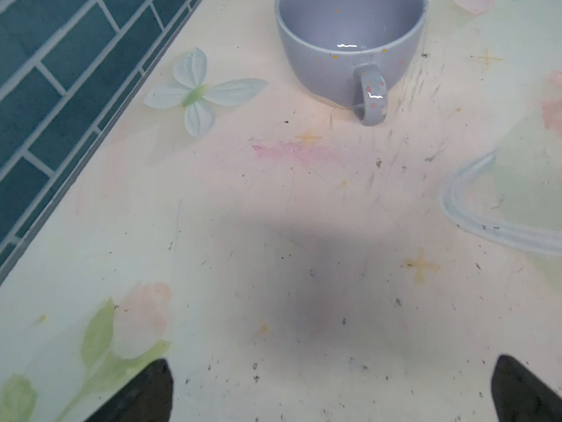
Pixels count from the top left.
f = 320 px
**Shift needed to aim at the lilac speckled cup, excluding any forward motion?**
right by 1.0 inches, up by 3.6 inches

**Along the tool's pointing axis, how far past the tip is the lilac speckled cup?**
11.1 inches

